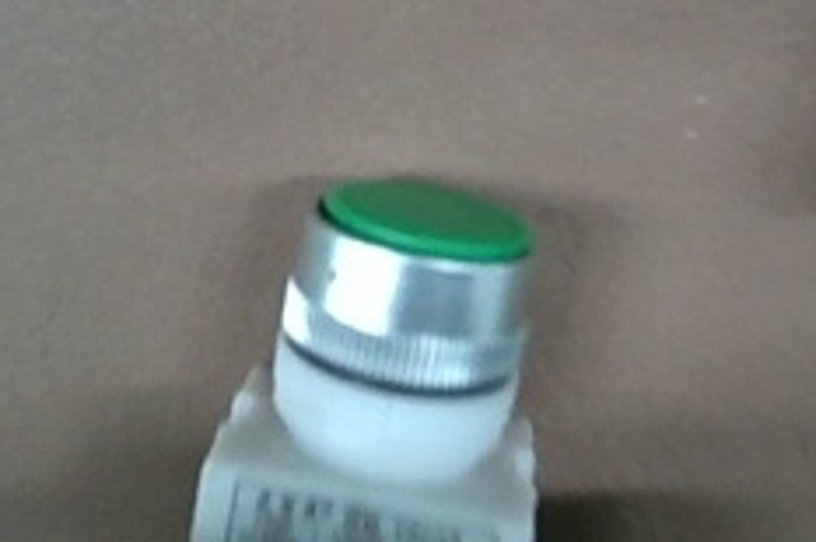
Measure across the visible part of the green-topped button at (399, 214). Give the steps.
Actual size ≈ 2.4 cm
Edges: (323, 199), (529, 240)
Apparent size = √((529 − 323)² + (240 − 199)²) = 210 px
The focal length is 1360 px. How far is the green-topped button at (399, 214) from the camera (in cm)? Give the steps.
Depth = focal length × actual size / apparent size = 1360 × 2.4 / 210 = 15.5 cm
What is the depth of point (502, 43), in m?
0.160
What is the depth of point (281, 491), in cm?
14.6
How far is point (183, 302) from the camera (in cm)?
16.9
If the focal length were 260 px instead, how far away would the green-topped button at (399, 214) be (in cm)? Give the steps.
Depth = focal length × actual size / apparent size = 260 × 2.4 / 210 = 3.0 cm
